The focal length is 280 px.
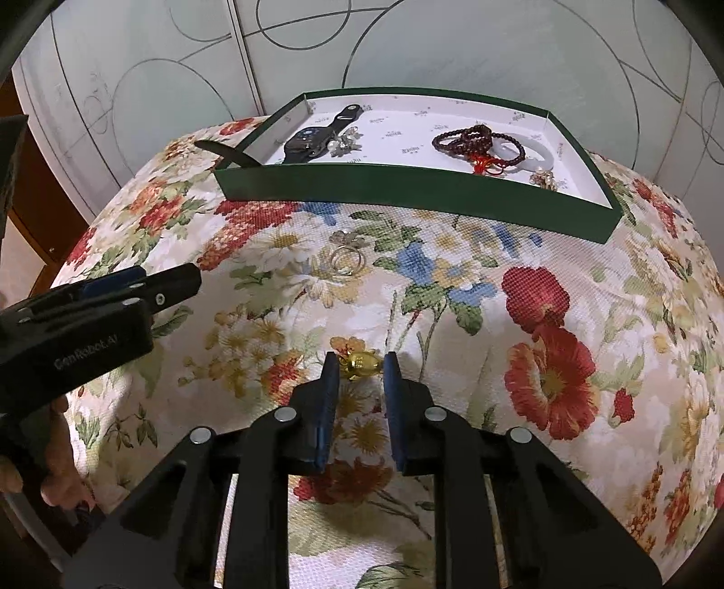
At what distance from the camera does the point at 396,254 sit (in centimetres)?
16.9

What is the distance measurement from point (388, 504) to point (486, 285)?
12.6 centimetres

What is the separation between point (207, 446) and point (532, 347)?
149 millimetres

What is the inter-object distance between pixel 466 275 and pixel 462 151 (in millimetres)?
135

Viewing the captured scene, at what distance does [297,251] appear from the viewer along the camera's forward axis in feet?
0.588

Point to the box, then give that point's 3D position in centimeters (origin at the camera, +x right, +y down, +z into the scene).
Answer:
(407, 188), at (3.1, -7.0, 17.6)

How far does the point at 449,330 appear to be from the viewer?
13.7 cm

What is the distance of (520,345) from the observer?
5.01 inches

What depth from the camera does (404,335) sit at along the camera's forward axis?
5.44 inches

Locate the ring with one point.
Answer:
(346, 261)

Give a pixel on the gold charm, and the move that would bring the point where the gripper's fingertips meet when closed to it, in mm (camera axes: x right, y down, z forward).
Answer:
[360, 363], offset (-2, -3, 2)

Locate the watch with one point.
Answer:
(312, 138)

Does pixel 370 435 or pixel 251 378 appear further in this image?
pixel 251 378

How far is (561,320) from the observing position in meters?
0.131

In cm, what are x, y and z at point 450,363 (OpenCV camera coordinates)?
(4.3, 3.4, 12.7)

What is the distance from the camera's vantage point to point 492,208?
17.0cm

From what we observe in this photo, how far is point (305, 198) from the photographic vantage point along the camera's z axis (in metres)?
0.205

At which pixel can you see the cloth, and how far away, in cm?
[453, 272], 15.7 cm

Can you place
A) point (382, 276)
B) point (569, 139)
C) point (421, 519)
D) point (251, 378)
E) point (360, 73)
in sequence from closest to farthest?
point (421, 519), point (251, 378), point (382, 276), point (569, 139), point (360, 73)

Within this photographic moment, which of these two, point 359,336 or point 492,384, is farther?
point 359,336

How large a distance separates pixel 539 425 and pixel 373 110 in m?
0.371

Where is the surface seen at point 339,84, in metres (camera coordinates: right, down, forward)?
(-0.035, -0.315, 0.336)
